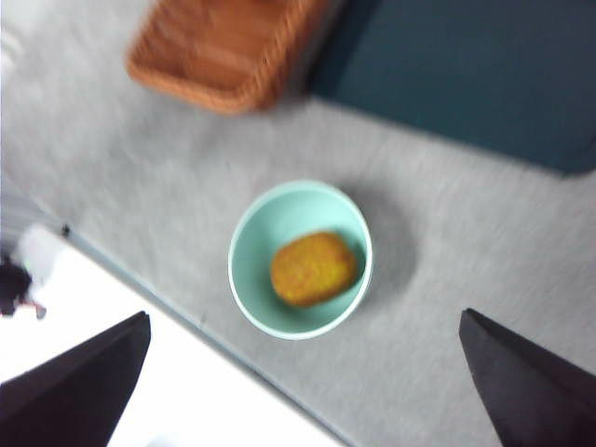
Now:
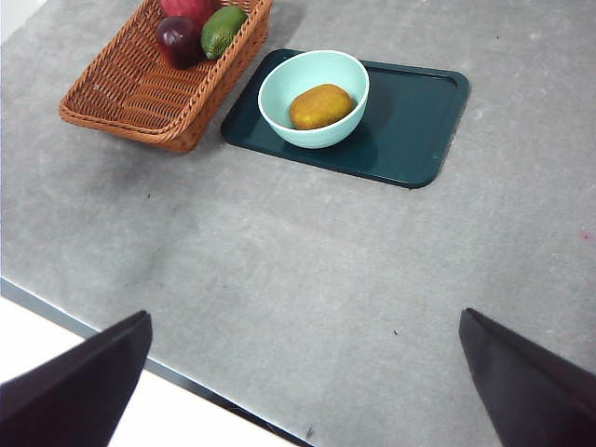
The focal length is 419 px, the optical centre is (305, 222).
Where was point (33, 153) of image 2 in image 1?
[115, 110]
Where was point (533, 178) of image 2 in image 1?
out of view
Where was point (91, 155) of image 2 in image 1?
[169, 115]
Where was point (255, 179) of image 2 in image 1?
[346, 151]
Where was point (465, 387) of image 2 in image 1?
out of view
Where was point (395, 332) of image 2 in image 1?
hidden
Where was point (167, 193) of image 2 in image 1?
[247, 165]
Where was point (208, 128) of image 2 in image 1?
[290, 80]
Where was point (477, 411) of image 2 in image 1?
out of view
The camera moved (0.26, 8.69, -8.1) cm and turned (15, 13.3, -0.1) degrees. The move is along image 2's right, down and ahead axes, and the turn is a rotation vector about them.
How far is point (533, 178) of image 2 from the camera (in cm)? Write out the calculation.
Match in image 1: out of view, so can't triangulate
Estimated depth ≈ 40.9 cm
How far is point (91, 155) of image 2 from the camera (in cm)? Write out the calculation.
Match in image 1: (169, 115)
Lens distortion: small
Without the rotation = (169, 115) rotated by (-15, -13.3, 0.1) degrees = (57, 222)
Parallax in y = 222 − 155 = 67 px
Pixels from centre = 222 − 222 = 0 px
Depth = (focal length × move down − pixels from centre × move ahead) ÷ parallax = (419 × 8.69 − 0 × (-8.1)) ÷ 67 = (3641.11 − 0) ÷ 67 = 3641.11 ÷ 67 = 54.3 cm
